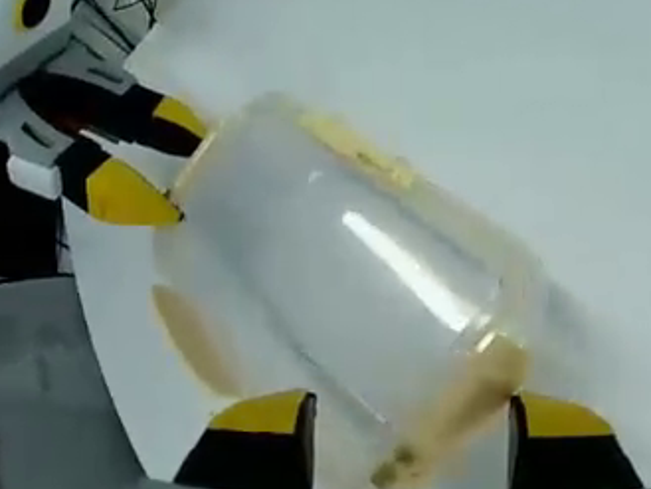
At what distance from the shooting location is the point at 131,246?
1.207ft

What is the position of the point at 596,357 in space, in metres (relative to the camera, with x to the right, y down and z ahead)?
(0.114, 0.053, 0.149)

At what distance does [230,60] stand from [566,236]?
1.120 ft

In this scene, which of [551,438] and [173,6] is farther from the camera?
[173,6]

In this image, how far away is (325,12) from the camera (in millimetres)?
323

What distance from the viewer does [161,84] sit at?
450mm

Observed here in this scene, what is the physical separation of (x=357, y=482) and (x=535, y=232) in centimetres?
15.6

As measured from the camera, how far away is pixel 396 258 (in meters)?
0.187

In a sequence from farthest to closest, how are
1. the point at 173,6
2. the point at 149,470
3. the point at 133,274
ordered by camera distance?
the point at 173,6
the point at 133,274
the point at 149,470

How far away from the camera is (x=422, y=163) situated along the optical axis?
22.6 cm

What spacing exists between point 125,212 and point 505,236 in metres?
0.180

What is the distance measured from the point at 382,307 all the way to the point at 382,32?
20.6 cm

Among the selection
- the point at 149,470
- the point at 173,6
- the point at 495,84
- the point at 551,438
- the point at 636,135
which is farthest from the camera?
the point at 173,6

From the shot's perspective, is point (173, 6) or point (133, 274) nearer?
point (133, 274)

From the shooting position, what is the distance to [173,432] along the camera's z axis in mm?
273

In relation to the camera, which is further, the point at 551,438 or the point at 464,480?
the point at 464,480

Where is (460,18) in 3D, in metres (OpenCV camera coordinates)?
(0.087, -0.153, 0.243)

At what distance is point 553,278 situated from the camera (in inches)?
6.70

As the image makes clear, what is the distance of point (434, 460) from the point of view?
17.5 centimetres

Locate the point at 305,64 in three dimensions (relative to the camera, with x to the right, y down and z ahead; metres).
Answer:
(-0.020, -0.141, 0.310)

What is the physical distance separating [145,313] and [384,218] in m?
0.234

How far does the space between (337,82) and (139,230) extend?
0.227 m

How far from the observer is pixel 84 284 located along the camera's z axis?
16.16 inches
